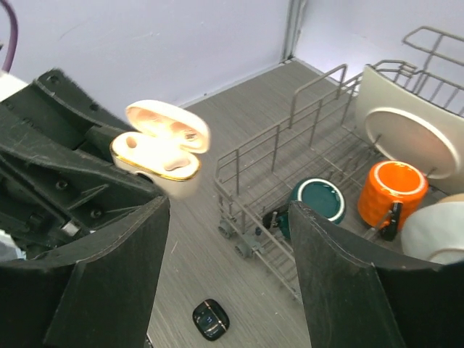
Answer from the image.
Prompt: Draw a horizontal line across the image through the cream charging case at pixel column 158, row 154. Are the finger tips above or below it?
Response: below

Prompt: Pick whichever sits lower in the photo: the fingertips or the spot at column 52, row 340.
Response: the spot at column 52, row 340

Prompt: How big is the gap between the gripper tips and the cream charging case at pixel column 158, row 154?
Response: 5.0 centimeters

